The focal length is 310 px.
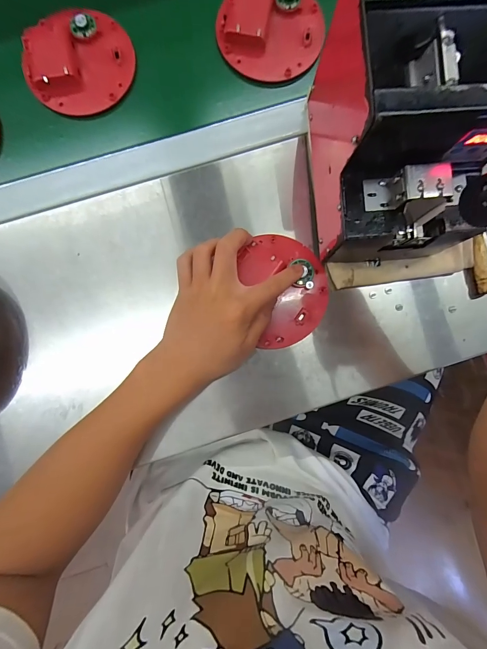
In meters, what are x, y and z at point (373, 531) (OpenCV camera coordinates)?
(0.174, 0.278, 0.416)

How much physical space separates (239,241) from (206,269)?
0.041 m

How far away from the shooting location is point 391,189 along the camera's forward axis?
0.864ft

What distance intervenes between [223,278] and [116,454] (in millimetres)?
186

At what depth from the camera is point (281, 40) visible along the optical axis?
0.366 m

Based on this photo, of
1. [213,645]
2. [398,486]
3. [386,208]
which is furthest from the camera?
[398,486]

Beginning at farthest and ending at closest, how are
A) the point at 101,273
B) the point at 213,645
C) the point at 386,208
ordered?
1. the point at 101,273
2. the point at 386,208
3. the point at 213,645

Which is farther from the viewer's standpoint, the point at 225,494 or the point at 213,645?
the point at 225,494

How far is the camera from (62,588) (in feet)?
1.192

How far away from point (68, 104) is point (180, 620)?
496mm

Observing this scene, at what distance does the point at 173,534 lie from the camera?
0.915ft

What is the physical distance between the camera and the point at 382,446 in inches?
18.91

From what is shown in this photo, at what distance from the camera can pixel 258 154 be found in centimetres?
36.0

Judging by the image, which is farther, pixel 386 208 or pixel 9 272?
pixel 9 272

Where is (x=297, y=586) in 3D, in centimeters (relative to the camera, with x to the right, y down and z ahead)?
(4.3, 21.0, 24.7)

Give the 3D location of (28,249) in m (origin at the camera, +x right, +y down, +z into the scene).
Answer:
(-0.235, -0.081, 0.341)

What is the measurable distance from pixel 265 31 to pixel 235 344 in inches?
14.26

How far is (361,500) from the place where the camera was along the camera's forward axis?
0.426 meters

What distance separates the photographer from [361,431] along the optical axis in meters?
0.491

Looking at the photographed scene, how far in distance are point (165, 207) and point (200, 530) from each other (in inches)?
13.26

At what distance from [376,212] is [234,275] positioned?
0.134m

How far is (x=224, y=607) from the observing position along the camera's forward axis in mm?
208

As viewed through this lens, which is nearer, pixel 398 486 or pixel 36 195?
pixel 36 195
